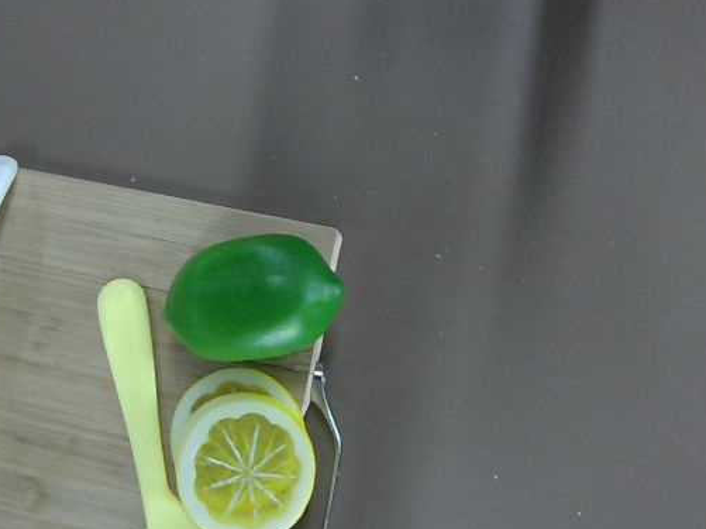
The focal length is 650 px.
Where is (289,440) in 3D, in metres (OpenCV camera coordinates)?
(-0.026, 0.073, 0.269)

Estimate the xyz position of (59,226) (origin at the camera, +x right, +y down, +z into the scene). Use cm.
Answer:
(-13.4, -1.7, 29.5)

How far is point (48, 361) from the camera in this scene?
29.2 cm

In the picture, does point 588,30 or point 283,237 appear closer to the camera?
point 283,237

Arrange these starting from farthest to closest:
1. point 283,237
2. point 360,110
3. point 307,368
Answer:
point 360,110
point 307,368
point 283,237

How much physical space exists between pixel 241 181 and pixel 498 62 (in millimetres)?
132

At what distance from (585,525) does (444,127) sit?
0.190 metres

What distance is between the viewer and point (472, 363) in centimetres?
29.7

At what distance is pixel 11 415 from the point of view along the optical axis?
29.3cm

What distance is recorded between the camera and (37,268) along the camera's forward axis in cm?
29.5

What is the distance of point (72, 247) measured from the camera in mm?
294

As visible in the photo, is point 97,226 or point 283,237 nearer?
point 283,237

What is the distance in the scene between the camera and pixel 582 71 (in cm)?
29.9

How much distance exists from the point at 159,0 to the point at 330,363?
0.193 meters

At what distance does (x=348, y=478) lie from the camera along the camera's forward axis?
29.8 cm

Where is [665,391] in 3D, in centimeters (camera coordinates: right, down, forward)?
(13.9, 5.6, 29.1)

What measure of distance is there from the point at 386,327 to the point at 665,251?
12.9cm

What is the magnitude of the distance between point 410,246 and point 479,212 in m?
0.035

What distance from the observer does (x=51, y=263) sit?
11.60 inches

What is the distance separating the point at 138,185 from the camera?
31.2 cm

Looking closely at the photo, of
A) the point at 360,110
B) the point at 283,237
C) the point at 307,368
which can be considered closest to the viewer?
the point at 283,237

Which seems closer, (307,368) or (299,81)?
(307,368)

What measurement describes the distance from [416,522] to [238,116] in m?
0.205
